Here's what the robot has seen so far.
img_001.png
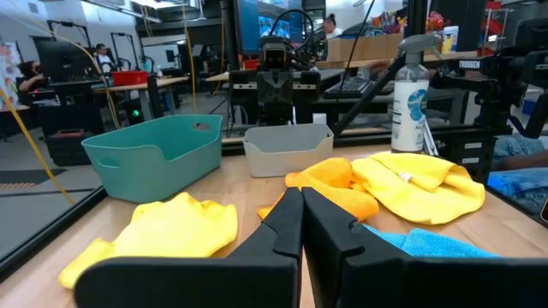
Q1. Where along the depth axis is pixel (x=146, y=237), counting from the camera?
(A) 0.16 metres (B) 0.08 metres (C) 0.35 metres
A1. C

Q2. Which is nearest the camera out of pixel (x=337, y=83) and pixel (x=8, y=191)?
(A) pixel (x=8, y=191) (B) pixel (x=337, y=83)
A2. B

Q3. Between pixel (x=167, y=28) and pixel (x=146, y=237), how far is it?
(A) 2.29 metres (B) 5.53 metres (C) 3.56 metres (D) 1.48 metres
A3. B

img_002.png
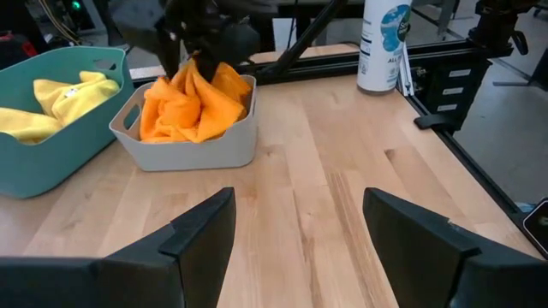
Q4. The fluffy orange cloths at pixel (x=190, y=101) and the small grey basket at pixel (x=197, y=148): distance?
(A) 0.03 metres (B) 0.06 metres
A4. B

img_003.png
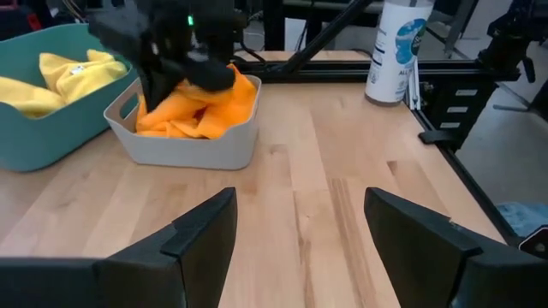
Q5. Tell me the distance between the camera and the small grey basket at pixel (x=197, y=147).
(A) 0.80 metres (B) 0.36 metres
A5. B

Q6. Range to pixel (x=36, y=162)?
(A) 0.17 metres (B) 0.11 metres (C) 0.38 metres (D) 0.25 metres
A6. C

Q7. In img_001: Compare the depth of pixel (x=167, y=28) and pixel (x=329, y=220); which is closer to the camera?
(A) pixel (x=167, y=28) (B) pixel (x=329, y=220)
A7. B

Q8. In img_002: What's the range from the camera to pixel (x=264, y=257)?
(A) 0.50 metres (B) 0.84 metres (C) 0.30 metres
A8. C

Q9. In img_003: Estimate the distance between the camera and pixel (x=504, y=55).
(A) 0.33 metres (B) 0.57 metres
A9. B

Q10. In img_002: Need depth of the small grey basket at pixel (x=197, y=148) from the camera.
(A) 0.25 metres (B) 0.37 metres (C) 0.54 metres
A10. B

